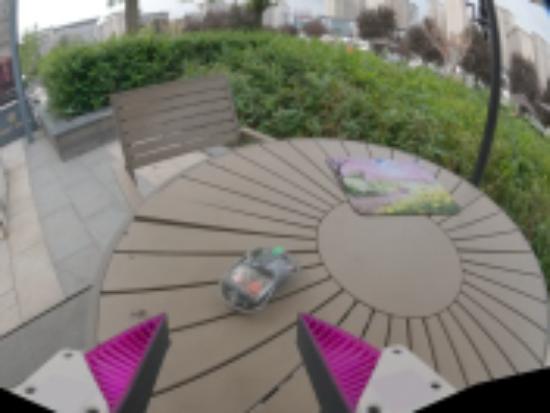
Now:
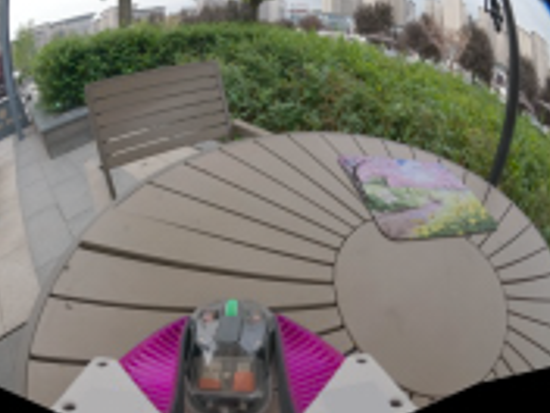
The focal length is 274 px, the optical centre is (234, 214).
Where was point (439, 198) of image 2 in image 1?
[406, 188]
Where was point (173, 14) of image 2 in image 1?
[177, 19]
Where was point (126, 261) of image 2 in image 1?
[171, 227]
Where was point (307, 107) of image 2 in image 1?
[309, 114]
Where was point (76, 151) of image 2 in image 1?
[88, 155]
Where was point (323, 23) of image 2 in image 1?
[326, 28]
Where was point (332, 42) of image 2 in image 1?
[333, 50]
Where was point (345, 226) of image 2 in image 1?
[326, 206]
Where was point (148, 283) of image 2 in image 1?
[190, 239]
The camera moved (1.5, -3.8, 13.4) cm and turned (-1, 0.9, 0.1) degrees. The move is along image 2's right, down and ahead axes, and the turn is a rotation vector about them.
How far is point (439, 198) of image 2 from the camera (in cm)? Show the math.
Same point in image 1: (406, 188)
Lens distortion: too large to triangulate
Depth by eye: about 34.9 cm
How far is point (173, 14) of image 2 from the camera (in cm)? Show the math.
Same point in image 1: (177, 19)
Lens distortion: too large to triangulate
Depth by eye: about 438.4 cm
